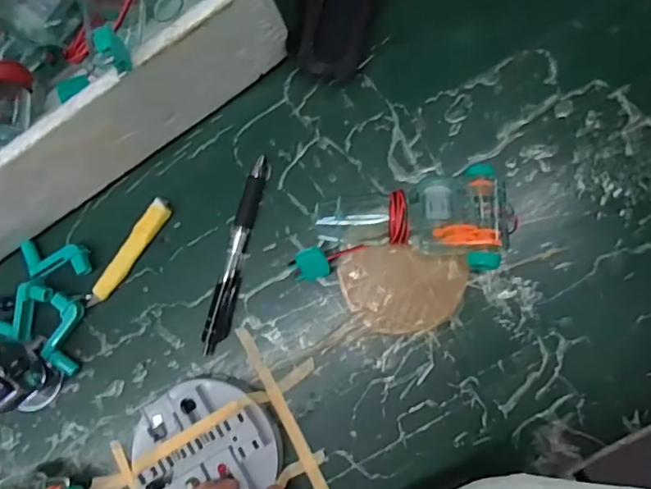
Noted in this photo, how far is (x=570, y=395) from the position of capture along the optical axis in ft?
1.12

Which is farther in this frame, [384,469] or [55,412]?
[55,412]

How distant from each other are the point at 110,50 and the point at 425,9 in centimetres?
22.1

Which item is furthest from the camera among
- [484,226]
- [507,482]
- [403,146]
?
[403,146]

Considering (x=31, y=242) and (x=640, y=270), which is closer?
(x=640, y=270)

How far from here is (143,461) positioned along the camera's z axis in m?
0.36

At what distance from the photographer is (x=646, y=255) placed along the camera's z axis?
0.34m

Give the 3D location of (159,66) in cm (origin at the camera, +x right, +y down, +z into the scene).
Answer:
(-9.6, -10.3, 30.4)

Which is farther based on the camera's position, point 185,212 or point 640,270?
point 185,212

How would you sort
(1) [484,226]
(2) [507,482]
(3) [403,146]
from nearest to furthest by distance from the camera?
(2) [507,482] → (1) [484,226] → (3) [403,146]

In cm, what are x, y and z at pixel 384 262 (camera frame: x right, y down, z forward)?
(4.1, 1.2, 36.5)

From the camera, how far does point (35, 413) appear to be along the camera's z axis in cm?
39.6

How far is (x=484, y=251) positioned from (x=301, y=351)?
142mm

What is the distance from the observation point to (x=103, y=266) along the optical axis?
1.291ft

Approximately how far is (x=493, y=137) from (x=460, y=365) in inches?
6.18

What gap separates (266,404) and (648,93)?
1.088 feet

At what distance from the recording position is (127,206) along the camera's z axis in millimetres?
394

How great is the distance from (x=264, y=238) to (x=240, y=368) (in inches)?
3.75

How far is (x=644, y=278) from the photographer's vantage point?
0.34 metres

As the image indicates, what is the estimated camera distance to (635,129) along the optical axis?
345 millimetres

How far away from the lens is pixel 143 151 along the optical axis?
14.90 inches

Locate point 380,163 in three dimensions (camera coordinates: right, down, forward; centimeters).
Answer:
(3.9, -5.7, 37.2)

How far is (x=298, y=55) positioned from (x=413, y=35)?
84mm
